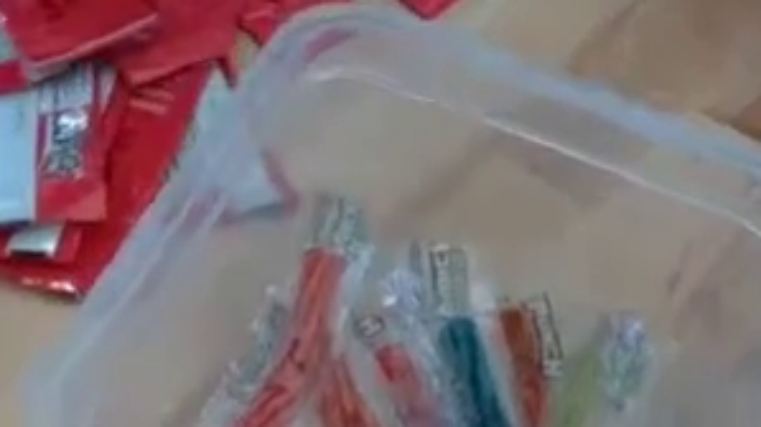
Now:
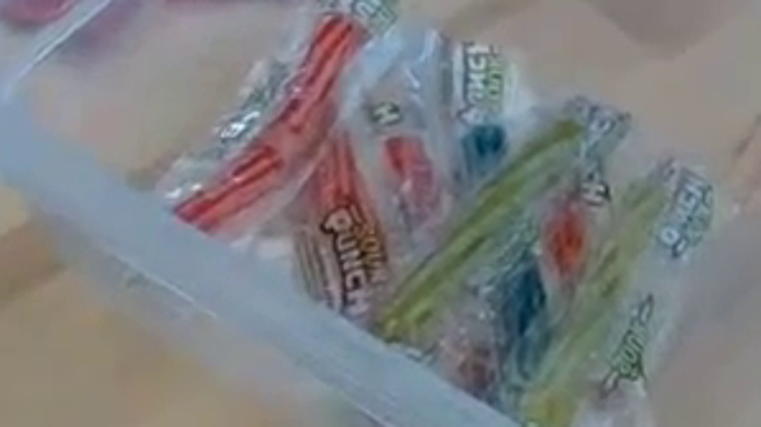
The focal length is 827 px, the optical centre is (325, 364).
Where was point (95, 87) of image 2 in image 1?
[120, 340]
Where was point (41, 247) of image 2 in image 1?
out of view
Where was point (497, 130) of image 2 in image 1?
[466, 323]
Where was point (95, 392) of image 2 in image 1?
out of view
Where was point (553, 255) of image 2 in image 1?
out of view
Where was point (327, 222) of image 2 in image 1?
out of view
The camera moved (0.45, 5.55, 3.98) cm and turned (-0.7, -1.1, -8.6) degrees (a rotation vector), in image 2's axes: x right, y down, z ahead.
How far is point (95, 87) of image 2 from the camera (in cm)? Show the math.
In image 1: (120, 340)
Lens distortion: small
Corrected for the turn = (120, 340) rotated by (0.7, 1.1, 8.6) degrees = (143, 301)
Disparity in y = 301 - 87 = 214 px
Pixels from centre = 301 - 364 = -63 px
Depth = (focal length × move down - pixels from centre × move ahead) / disparity = (827 × 5.55 - (-63) × 3.98) / 214 = (4589.85 - (-250.74)) / 214 = 4840.59 / 214 = 22.6 cm
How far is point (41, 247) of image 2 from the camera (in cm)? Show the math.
In image 1: out of view, so can't triangulate
Estimated depth ≈ 19.8 cm
